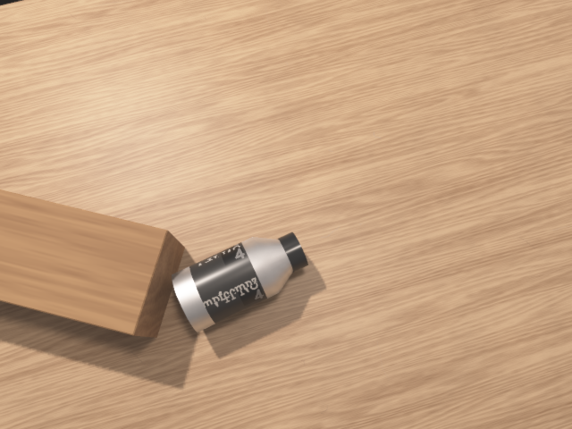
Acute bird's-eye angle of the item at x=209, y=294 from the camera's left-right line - 26°
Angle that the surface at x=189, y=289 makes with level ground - 10°
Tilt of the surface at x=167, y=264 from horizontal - 90°
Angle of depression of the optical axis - 74°
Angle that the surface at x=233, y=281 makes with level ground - 12°
